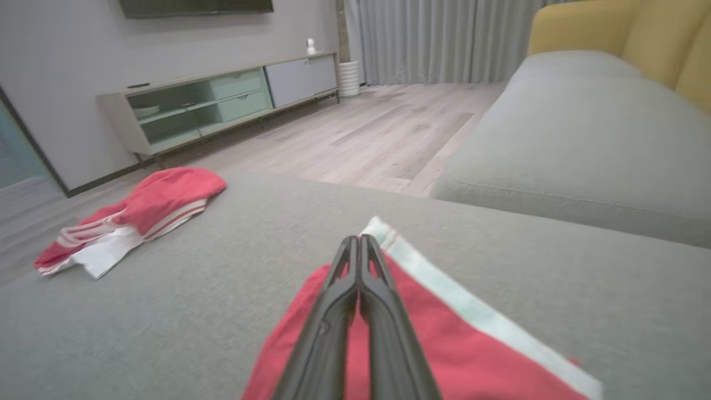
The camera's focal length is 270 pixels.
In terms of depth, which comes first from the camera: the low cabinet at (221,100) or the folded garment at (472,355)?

the folded garment

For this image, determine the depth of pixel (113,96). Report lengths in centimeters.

148.9 centimeters

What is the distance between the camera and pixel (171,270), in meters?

0.302 meters

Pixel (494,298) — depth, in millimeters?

214 millimeters

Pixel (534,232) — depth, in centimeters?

28.6 centimeters

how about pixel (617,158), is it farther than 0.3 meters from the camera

yes

